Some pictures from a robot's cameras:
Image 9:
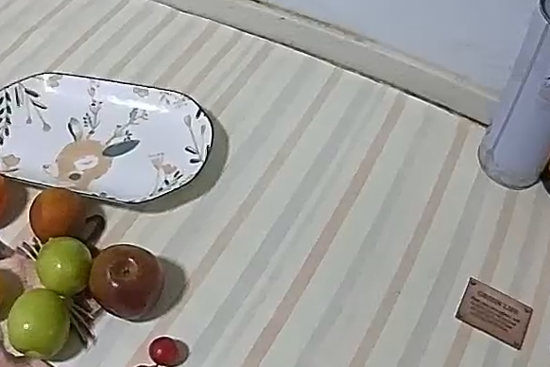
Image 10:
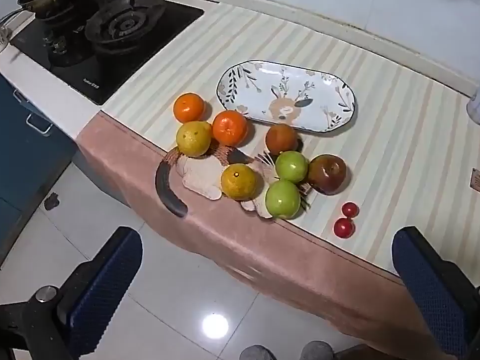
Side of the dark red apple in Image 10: right.
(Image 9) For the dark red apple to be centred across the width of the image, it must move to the right.
